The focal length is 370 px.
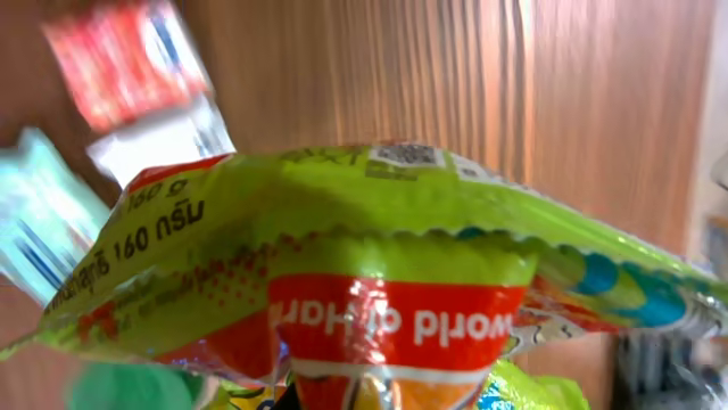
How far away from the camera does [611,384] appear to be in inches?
13.03

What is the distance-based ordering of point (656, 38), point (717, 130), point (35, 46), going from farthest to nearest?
point (717, 130) > point (656, 38) > point (35, 46)

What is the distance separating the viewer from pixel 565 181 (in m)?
0.29

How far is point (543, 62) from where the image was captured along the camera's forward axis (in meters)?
0.27

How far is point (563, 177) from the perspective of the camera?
0.936ft

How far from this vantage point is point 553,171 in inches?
11.17

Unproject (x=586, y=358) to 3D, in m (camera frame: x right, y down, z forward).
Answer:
(0.199, 0.136, 0.322)

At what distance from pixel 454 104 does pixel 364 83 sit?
6.7cm

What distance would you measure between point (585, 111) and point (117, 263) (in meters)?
0.31

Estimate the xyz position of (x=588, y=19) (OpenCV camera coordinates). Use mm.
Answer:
(165, -132, 264)

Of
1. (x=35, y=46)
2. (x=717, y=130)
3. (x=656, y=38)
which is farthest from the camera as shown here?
(x=717, y=130)

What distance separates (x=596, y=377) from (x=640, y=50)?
0.28 meters

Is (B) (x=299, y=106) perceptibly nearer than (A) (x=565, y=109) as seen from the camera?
Yes

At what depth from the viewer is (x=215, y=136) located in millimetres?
241

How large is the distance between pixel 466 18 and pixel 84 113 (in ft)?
0.85

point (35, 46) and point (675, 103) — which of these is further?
point (675, 103)

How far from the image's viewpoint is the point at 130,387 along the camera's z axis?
0.649 ft

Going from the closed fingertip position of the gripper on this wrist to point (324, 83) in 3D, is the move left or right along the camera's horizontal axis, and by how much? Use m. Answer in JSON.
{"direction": "left", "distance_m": 0.024}

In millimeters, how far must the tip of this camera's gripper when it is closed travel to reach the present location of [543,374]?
301

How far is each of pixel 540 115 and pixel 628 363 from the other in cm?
23.6

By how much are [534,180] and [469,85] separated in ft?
0.29

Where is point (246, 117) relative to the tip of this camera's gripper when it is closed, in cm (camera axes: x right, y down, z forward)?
(-7.8, -9.3, 15.7)

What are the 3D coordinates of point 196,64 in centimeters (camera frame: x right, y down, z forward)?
(-10.4, -8.8, 23.1)

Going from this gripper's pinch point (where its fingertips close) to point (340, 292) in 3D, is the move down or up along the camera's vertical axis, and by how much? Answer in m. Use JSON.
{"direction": "up", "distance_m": 0.022}

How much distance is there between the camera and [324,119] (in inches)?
10.14

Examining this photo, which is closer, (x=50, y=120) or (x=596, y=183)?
(x=50, y=120)

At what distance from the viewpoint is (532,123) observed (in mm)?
275
